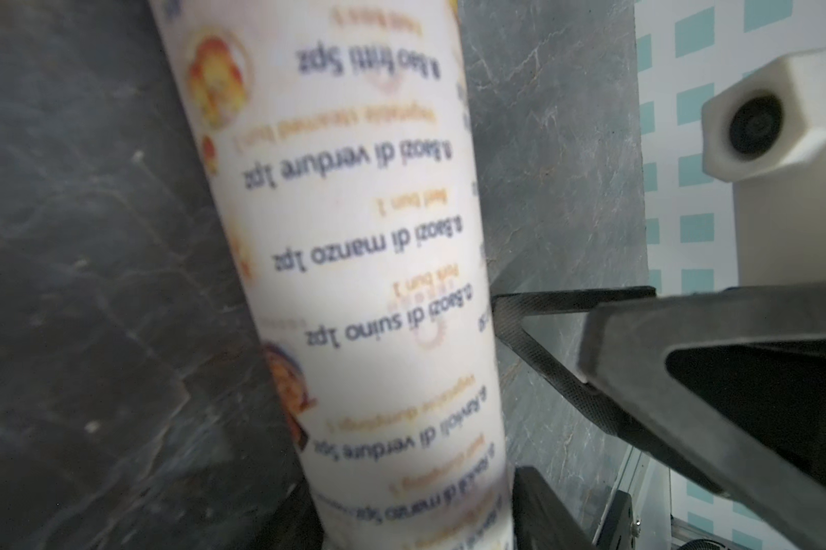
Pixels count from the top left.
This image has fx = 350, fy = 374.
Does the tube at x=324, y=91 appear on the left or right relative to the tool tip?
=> Left
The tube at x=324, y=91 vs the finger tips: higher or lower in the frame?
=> Higher
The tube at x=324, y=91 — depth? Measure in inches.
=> 2.1 in
